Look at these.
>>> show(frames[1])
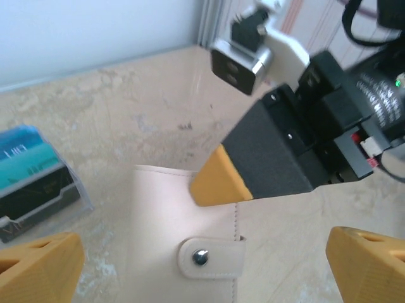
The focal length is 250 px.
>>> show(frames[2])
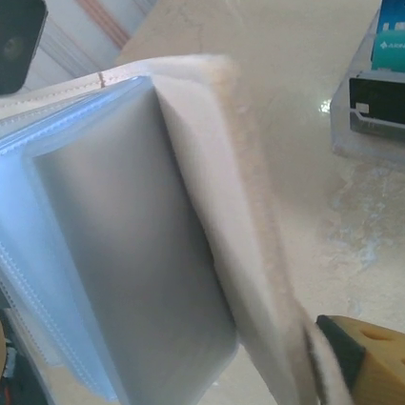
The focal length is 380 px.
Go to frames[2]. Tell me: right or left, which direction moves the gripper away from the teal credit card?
left
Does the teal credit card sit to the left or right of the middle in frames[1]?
left
